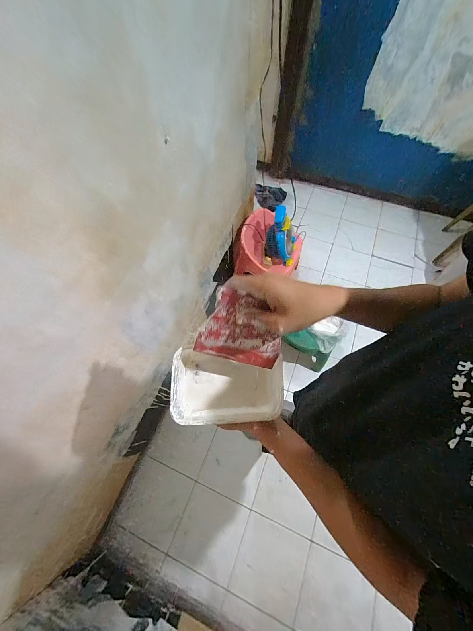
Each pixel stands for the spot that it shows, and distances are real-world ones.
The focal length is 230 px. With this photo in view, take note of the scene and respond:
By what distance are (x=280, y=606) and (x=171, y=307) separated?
1292 millimetres

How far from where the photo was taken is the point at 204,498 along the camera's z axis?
1.116 meters

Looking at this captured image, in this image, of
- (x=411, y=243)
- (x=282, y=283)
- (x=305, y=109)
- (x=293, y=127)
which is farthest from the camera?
(x=411, y=243)

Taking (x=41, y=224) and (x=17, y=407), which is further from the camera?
(x=17, y=407)

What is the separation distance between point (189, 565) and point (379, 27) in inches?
105.10

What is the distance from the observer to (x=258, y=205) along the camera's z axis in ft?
6.031

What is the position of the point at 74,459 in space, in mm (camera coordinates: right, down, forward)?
(-475, 421, 682)

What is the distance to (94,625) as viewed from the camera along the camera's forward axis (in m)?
0.720

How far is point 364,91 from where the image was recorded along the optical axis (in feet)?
4.616

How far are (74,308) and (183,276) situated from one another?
45.1 cm

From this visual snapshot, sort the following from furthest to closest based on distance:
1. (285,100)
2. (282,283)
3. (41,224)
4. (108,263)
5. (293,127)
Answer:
(293,127)
(285,100)
(108,263)
(41,224)
(282,283)

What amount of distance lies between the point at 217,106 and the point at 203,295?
0.754 metres

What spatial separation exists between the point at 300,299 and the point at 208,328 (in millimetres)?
129

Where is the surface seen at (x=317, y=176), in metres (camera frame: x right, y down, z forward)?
(0.656, -1.120, 1.877)

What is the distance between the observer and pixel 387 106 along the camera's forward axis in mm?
1408

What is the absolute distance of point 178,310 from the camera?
992mm

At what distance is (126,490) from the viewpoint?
114.3cm

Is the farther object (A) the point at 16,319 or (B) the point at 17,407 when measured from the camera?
(B) the point at 17,407

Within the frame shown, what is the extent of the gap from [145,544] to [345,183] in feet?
8.387

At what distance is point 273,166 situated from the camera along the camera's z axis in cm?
178.6

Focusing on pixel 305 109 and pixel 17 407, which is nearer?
pixel 17 407

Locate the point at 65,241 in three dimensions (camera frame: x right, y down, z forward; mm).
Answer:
(-309, -134, 420)

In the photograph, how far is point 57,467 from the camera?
62.4 centimetres
